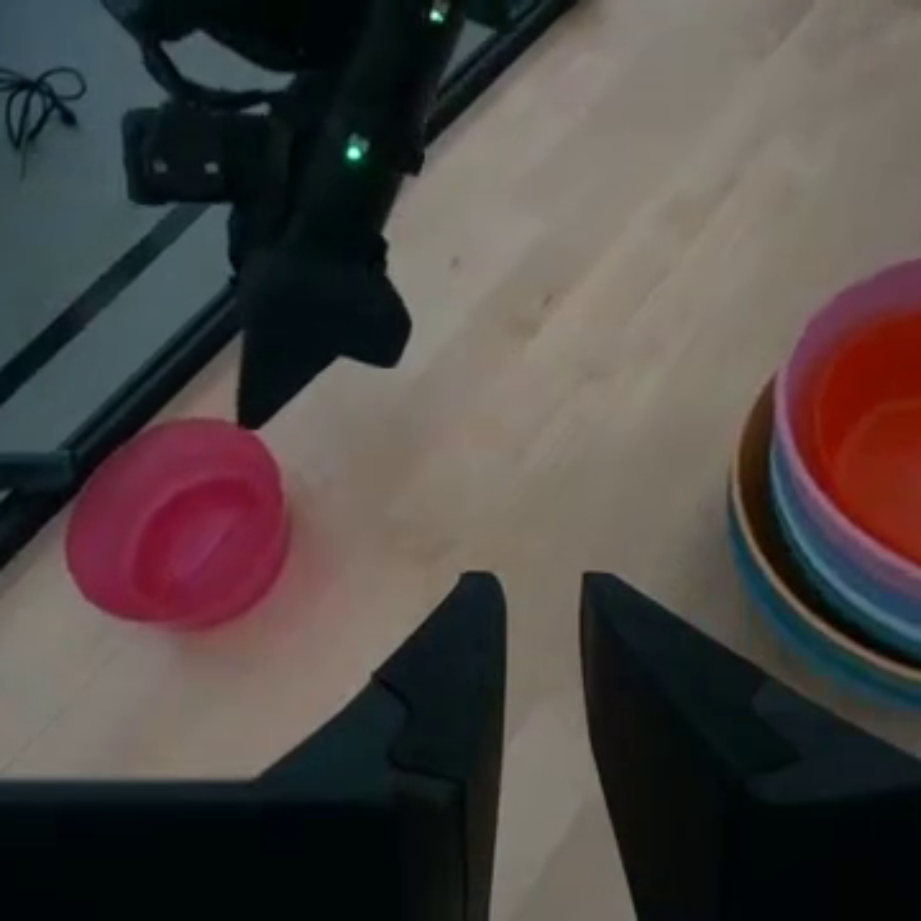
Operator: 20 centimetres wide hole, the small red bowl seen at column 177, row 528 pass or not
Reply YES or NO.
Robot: YES
